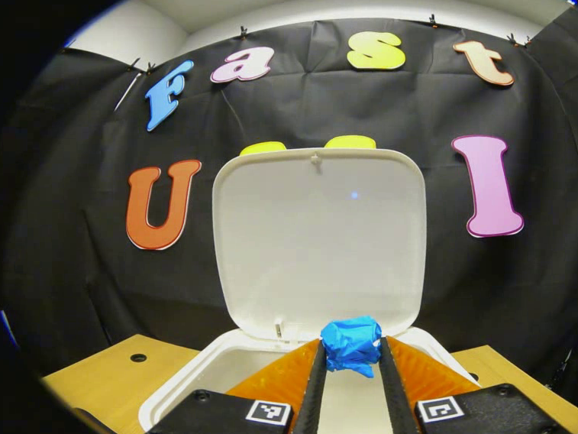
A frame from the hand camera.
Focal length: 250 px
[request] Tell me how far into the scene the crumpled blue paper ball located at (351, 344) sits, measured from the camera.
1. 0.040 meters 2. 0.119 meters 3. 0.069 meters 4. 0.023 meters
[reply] 2
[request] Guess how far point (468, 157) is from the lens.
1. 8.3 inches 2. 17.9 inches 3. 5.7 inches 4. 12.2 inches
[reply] 2
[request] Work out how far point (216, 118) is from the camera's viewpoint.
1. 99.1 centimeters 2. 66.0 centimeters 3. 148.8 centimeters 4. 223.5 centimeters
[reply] 2
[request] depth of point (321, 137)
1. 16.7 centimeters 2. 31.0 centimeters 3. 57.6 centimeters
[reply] 3
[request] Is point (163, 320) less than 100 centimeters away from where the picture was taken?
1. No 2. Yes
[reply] 2
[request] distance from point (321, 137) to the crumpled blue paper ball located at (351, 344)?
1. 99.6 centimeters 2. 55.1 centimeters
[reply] 2
